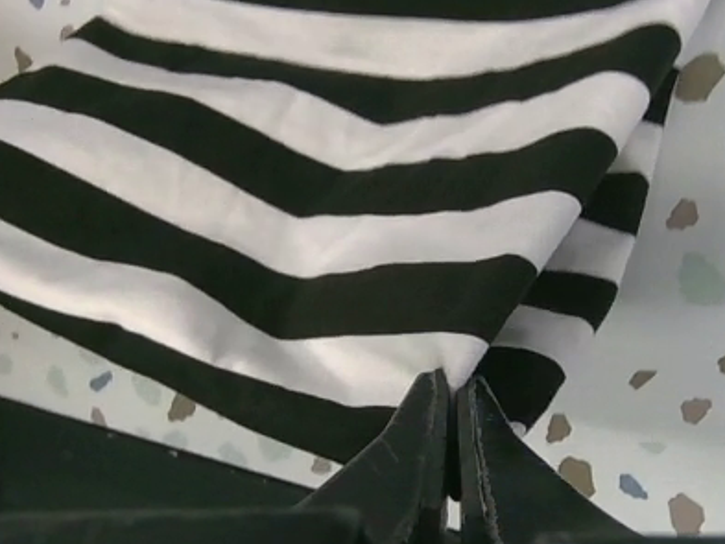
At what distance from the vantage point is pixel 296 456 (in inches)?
12.32

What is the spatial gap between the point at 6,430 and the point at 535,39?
0.328m

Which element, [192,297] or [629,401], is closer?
[192,297]

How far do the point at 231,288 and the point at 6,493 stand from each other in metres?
0.278

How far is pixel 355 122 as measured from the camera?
0.757 feet

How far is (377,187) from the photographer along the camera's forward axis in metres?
0.209

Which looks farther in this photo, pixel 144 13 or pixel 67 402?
pixel 67 402

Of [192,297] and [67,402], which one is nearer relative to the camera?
[192,297]

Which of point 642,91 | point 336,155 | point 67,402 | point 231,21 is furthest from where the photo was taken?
point 67,402

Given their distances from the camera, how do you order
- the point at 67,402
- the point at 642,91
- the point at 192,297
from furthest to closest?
1. the point at 67,402
2. the point at 192,297
3. the point at 642,91

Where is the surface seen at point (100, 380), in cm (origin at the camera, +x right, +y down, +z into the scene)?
(-12.1, 5.1, 35.5)

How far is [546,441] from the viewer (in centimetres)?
25.9

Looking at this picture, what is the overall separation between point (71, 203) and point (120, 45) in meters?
0.083

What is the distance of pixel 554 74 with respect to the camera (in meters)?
0.196

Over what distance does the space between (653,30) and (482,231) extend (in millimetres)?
74

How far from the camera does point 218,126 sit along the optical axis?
0.233 metres

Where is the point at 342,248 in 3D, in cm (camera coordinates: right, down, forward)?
(-0.5, -0.6, 19.8)

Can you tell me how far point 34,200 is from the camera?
0.691 ft

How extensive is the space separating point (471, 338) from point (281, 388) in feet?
0.168

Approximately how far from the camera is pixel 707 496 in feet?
0.774

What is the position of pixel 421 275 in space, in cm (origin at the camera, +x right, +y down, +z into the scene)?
(1.4, 0.1, 16.9)

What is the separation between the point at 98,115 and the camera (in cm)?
23.0

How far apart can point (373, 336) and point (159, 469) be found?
219mm
